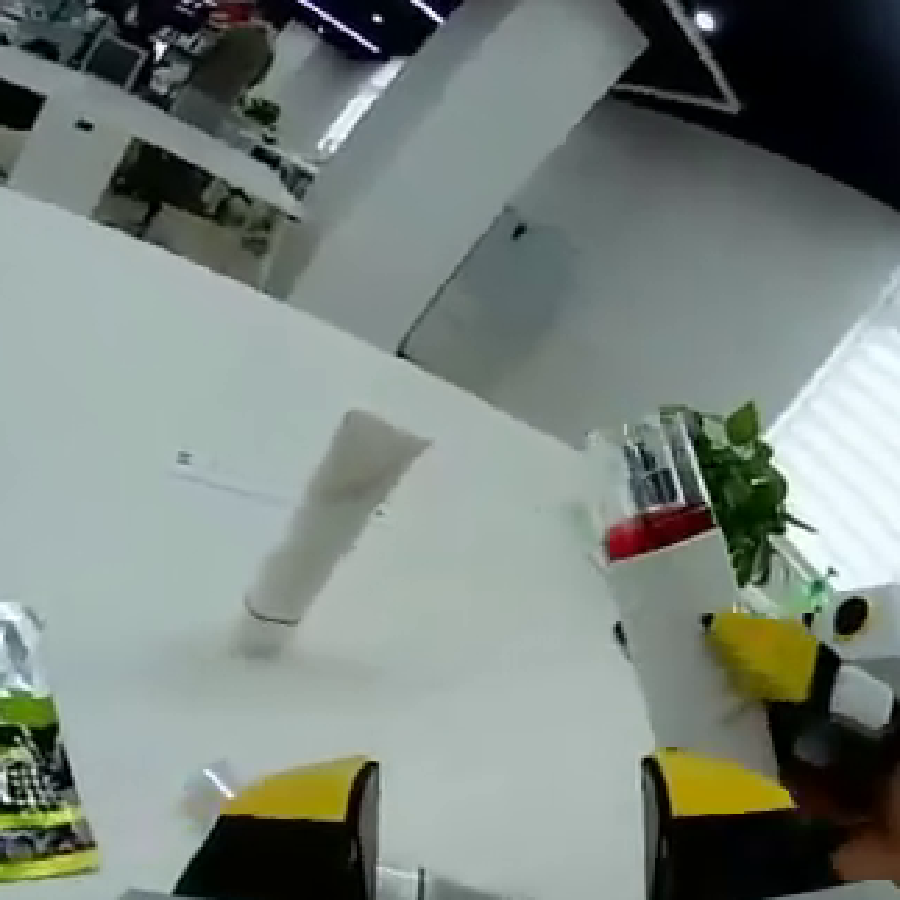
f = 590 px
How wide is the tube where the fingers would close on it, in mm? Just the number.
41

Checking: how far is the tube located at (316, 519) from the table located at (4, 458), in mm? Just the number.
248

